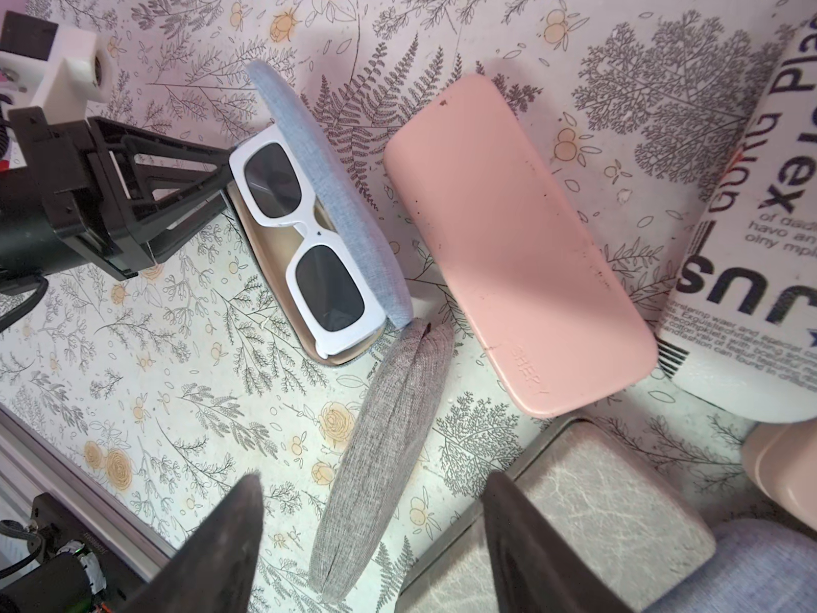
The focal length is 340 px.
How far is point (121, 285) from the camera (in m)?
0.290
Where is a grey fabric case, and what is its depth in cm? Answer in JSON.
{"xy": [380, 440], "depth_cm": 19.2}
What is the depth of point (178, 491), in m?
0.283
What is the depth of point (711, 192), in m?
0.172
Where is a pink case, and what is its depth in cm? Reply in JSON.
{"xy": [518, 238], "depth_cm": 17.4}
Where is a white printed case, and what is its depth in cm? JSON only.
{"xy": [778, 213], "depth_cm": 13.9}
